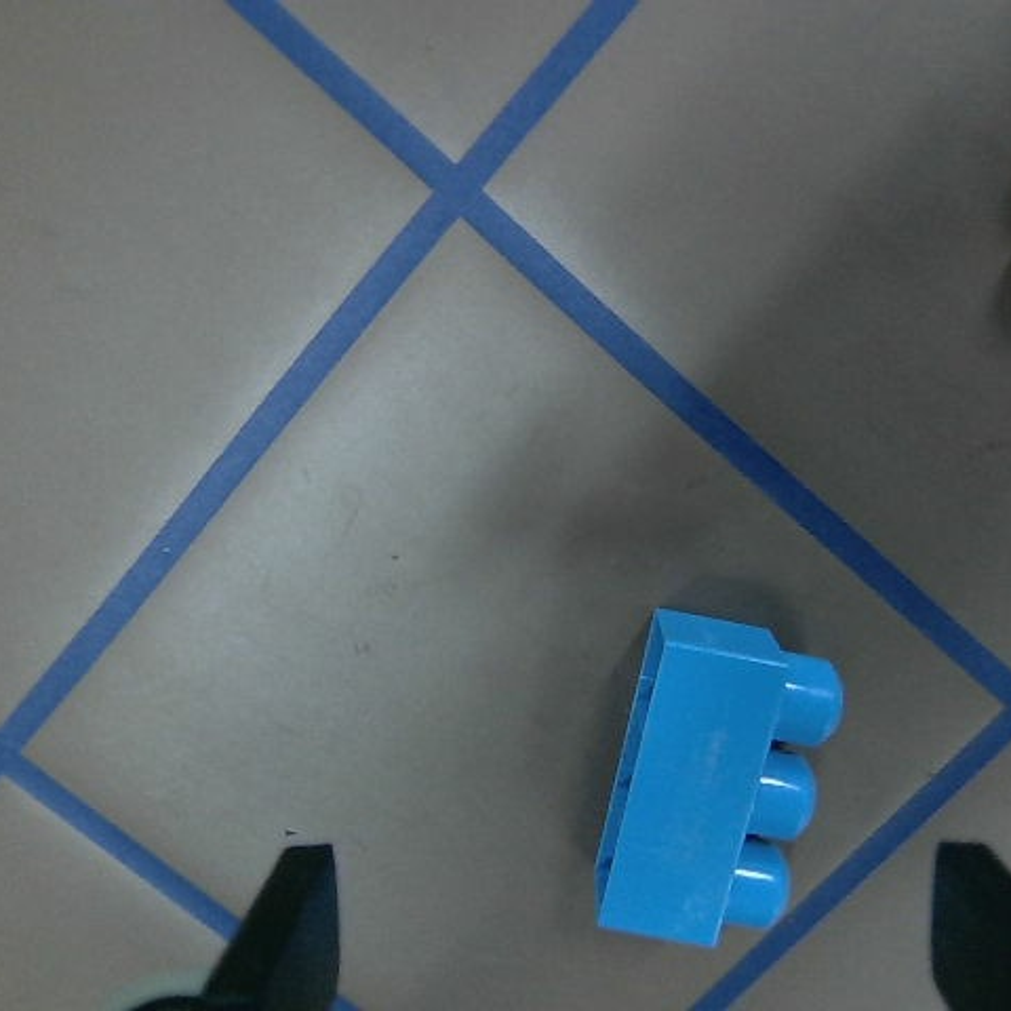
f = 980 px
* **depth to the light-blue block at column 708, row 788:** 29.0 centimeters
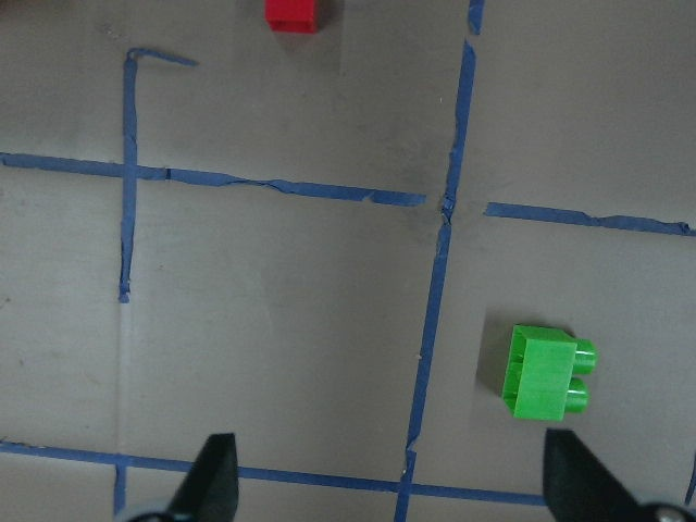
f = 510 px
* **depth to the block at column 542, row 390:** 37.1 centimeters
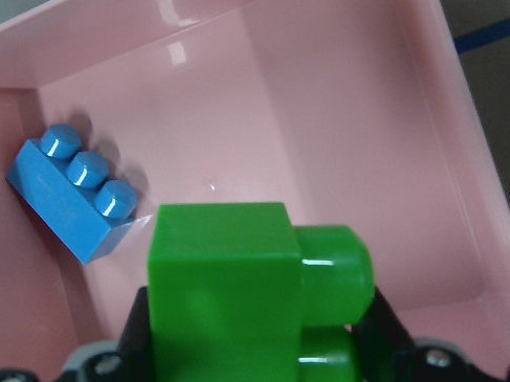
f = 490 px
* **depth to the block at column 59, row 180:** 35.5 centimeters
